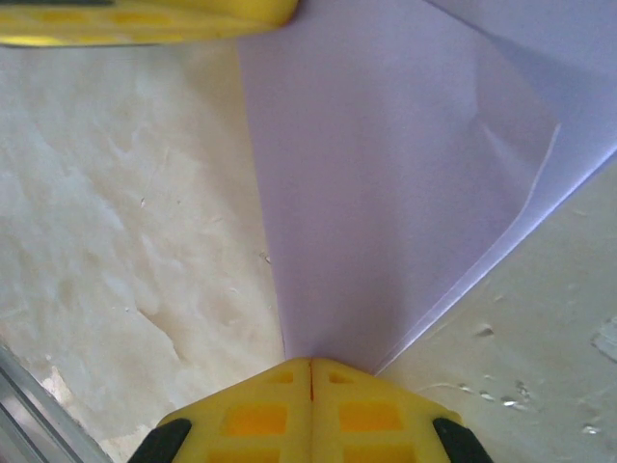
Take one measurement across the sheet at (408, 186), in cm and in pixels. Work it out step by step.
Actual span ≈ 6.4 cm
Opposite edges: (258, 186), (579, 186)
Span in the image = 579 - 258 = 321 px
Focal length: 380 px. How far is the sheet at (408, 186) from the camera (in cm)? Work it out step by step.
Distance = focal length * actual span / span in the image = 380 * 6.4 / 321 = 7.6 cm
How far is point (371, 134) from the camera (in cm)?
7.5
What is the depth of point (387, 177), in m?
0.075
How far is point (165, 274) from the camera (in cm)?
11.9
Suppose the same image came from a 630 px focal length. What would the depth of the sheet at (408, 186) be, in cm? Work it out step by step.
Distance = focal length * actual span / span in the image = 630 * 6.4 / 321 = 12.6 cm
